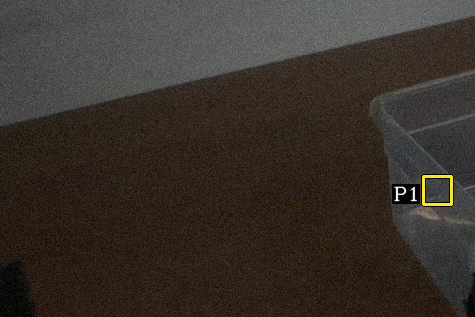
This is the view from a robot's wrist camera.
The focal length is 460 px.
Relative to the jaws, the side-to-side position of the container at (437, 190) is 9.4 cm to the right.
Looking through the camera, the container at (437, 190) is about 23.1 cm away.
